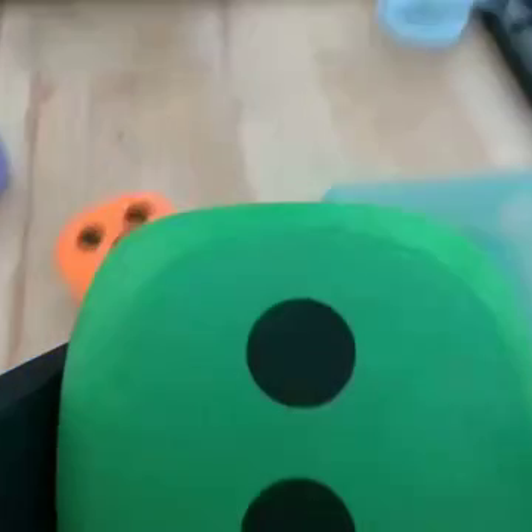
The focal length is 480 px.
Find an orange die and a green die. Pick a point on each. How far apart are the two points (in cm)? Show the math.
Orange die: pixel (93, 231), depth ≈ 30.6 cm
Green die: pixel (303, 389), depth ≈ 6.6 cm
Offset across the image ≈ 11.1 cm
Depth offset = 30.6 − 6.6 = 24.0 cm
Total distance = √(offset across the image² + depth offset²) = √(11.1² + 24.0²) = 26.4 cm
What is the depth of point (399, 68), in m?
0.505
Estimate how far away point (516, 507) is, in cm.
6.6
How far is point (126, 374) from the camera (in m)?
0.067
